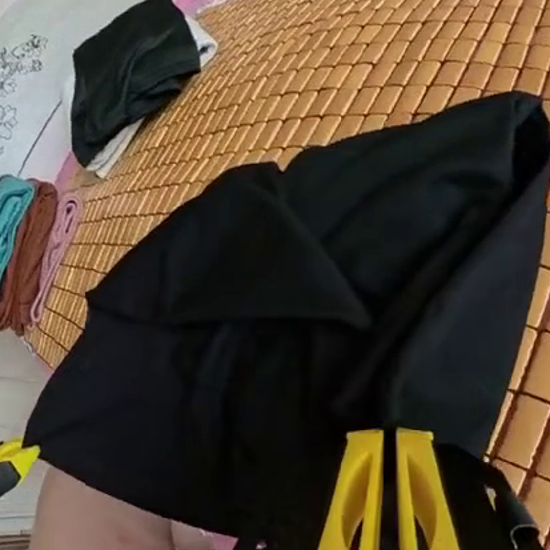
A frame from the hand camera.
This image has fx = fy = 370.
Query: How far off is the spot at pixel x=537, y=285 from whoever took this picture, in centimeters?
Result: Approximately 17.4cm
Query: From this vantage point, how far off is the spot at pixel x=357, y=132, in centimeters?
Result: Approximately 31.2cm
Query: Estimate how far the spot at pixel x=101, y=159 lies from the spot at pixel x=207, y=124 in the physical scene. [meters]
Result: Approximately 0.232m
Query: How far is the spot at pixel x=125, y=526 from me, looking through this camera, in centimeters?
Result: Approximately 32.2cm
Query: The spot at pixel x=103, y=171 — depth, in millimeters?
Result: Approximately 638mm
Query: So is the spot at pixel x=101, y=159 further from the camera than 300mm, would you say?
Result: Yep
